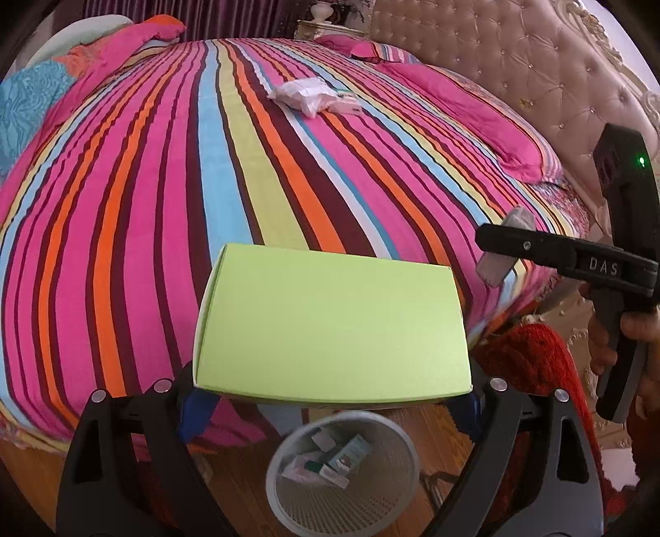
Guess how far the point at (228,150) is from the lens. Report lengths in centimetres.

About 22.2 centimetres from the camera.

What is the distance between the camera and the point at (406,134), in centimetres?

34.7 centimetres or so.

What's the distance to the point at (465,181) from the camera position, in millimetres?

It's about 317 millimetres away.

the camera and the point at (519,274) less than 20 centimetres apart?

no

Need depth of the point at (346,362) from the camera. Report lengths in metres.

The depth is 0.063 metres.

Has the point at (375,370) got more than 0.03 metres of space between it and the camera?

yes

